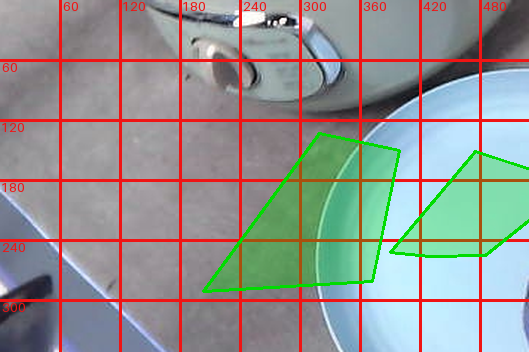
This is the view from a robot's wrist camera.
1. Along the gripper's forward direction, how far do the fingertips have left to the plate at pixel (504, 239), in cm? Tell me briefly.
Something like 20 cm.
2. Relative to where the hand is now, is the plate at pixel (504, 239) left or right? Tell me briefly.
From what I can see, right.
